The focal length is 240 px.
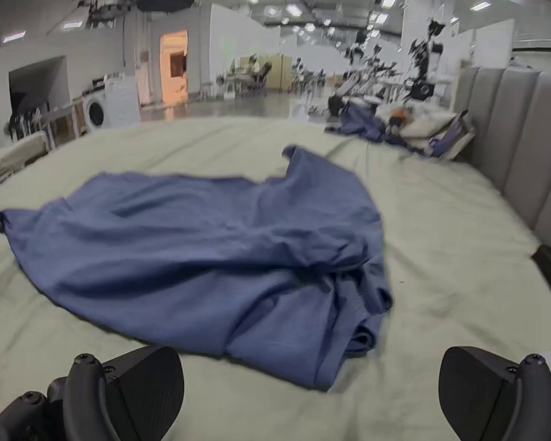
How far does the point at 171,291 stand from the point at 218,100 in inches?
263.72

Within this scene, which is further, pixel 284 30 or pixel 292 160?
pixel 284 30

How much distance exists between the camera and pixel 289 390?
14.8cm

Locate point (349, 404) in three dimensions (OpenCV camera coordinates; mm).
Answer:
(49, 132, 135)

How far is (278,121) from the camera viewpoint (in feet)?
2.995

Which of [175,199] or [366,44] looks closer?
[175,199]

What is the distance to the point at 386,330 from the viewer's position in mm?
183

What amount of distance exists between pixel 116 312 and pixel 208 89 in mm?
7294

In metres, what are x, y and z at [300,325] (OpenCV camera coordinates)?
(0.019, 0.086, 0.186)

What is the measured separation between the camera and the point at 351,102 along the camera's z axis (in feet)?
2.804

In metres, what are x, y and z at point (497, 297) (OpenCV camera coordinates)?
(0.259, 0.088, 0.192)

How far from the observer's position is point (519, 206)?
0.342m

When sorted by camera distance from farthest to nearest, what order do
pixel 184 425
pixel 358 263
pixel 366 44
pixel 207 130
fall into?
pixel 366 44, pixel 207 130, pixel 358 263, pixel 184 425

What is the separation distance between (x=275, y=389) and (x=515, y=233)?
1.558ft

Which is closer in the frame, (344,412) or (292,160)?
(344,412)

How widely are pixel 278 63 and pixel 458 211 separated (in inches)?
293.66

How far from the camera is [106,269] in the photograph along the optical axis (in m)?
0.231

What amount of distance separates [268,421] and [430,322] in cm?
17.1

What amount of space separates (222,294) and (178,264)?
5.9 centimetres

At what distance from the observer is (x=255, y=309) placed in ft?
0.664

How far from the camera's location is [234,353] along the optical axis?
0.173 metres

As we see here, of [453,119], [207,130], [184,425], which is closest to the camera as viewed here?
[184,425]

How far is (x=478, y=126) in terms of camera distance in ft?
1.715
